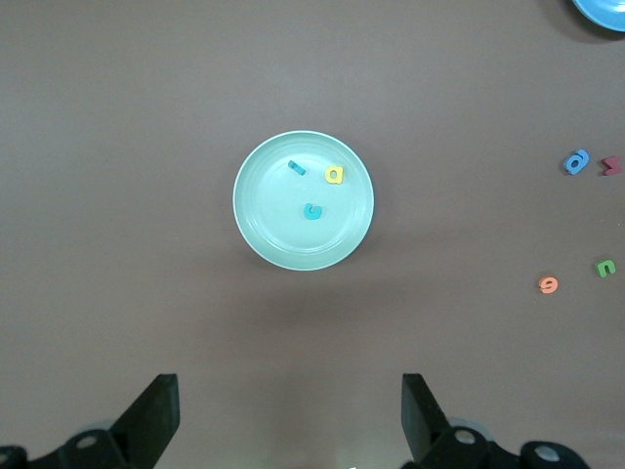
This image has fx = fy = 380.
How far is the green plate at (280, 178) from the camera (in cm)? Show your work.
True size ≈ 19.6 cm
Edges: (233, 200), (373, 200)
Apparent size = 373 - 233 = 140 px
Distance = focal length × true size / apparent size = 380 × 19.6 / 140 = 53.2 cm
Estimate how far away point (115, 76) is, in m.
0.520
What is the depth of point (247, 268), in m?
0.577
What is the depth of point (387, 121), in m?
0.530
